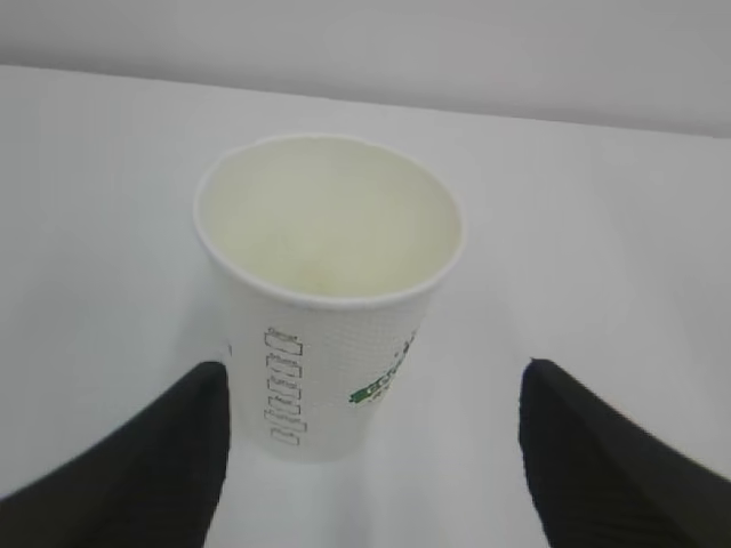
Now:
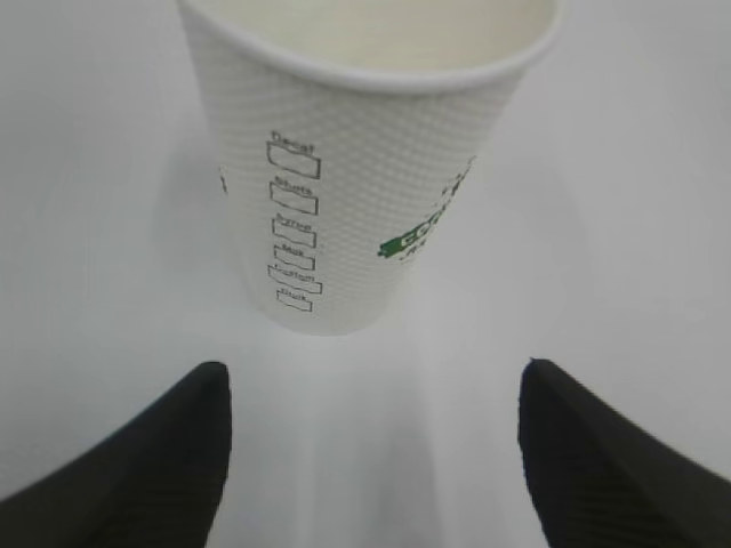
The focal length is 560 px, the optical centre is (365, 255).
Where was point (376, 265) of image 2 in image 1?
[349, 409]
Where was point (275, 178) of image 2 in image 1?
[270, 354]
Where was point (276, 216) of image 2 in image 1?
[271, 377]
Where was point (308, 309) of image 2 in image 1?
[296, 443]
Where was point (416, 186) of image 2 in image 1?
[373, 356]
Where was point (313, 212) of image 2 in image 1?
[298, 376]
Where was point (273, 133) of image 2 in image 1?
[269, 328]
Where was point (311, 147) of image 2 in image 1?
[295, 337]
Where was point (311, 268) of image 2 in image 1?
[297, 413]
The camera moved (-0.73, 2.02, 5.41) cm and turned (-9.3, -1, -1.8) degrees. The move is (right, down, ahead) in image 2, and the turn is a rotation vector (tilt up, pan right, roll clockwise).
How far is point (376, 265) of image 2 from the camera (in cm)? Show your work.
Same point in image 1: (349, 409)
Lens distortion: small
Without the rotation = (349, 409) rotated by (9.3, 1, 1.8) degrees = (356, 314)
Shift in y = 314 − 265 = 49 px
Pixels from centre = 314 − 255 = 59 px
Depth = (focal length × move down − pixels from centre × move ahead) / shift = (560 × 2.02 − 59 × 5.41) / 49 = (1131.2 − 319.19) / 49 = 812.01 / 49 = 16.6 cm
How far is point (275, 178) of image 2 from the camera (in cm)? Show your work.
Same point in image 1: (270, 354)
Lens distortion: small
Without the rotation = (270, 354) rotated by (9.3, 1, 1.8) degrees = (280, 259)
Shift in y = 259 − 178 = 81 px
Pixels from centre = 259 − 255 = 4 px
Depth = (focal length × move down − pixels from centre × move ahead) / shift = (560 × 2.02 − 4 × 5.41) / 81 = (1131.2 − 21.64) / 81 = 1109.56 / 81 = 13.7 cm
